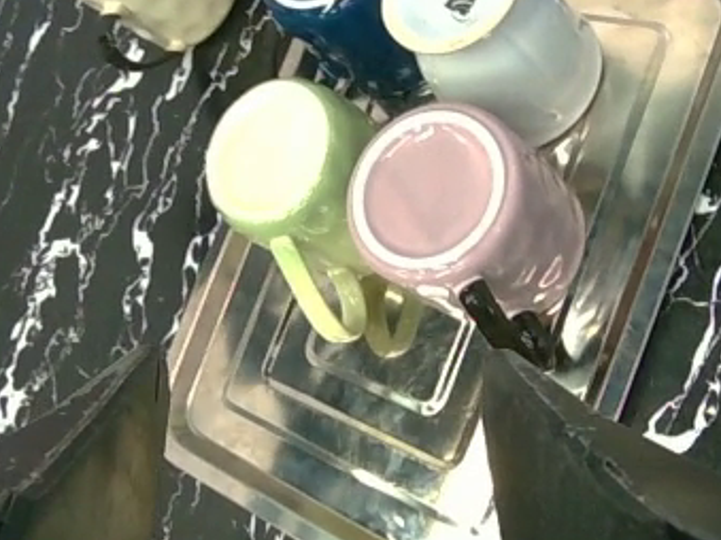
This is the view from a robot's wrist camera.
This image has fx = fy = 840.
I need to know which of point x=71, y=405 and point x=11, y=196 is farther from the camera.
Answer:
point x=11, y=196
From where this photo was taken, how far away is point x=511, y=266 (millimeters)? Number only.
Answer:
347
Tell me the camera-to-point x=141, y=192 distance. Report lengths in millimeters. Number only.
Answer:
563
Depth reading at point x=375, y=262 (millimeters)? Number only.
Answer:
357
